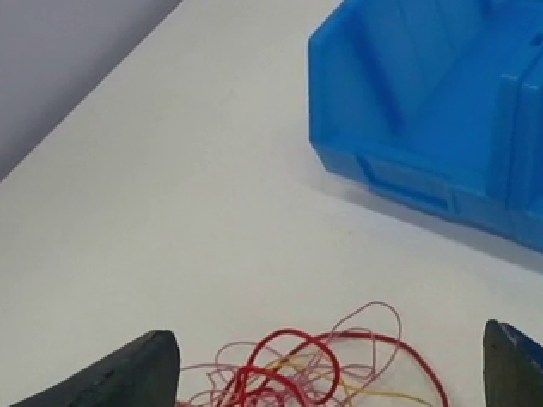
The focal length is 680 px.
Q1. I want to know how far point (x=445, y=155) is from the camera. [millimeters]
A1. around 476 mm

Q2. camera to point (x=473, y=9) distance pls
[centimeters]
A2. around 53.2 cm

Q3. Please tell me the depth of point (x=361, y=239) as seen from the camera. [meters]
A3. around 0.465 m

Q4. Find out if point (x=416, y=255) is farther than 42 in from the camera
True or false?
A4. false

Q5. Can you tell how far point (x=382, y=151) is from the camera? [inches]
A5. around 16.8 in

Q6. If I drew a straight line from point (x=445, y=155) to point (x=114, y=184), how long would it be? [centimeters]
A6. around 30.4 cm

